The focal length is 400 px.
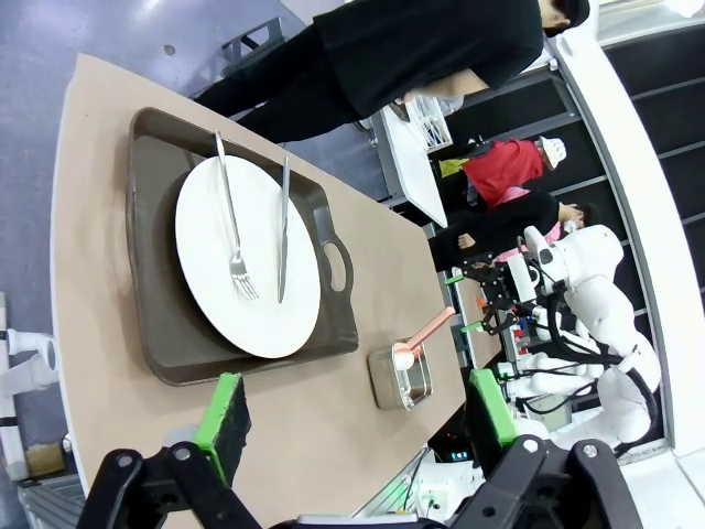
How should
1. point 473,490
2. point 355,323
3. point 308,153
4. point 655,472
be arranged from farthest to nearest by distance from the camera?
point 655,472
point 308,153
point 473,490
point 355,323

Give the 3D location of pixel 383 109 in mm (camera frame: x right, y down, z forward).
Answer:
(121, -603, 1419)

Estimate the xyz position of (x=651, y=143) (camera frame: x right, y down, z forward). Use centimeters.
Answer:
(320.6, -135.4, 327.4)

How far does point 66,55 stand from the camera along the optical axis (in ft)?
3.378

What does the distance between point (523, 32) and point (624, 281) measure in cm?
386.2

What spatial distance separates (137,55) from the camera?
133.9 cm

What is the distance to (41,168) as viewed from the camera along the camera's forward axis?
92.7cm

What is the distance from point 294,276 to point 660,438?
15.921 ft

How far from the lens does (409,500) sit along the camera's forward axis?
0.988 meters

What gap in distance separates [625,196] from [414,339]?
154.40 inches

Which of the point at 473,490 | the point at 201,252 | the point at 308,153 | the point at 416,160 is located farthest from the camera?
the point at 308,153

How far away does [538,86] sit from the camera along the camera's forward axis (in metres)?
3.971

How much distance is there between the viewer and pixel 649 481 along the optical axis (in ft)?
8.964

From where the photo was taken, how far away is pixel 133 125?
1.145ft

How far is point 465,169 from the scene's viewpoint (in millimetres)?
2721

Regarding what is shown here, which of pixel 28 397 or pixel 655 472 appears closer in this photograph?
pixel 28 397

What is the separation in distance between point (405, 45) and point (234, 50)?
1371 mm

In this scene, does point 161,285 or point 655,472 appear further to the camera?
point 655,472

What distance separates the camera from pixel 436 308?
3.889 ft

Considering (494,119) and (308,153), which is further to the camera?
(494,119)

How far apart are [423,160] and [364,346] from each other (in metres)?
1.263

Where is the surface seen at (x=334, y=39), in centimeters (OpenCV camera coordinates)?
(-4.6, -61.6, 94.5)

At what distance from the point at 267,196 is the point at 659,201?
4305 millimetres
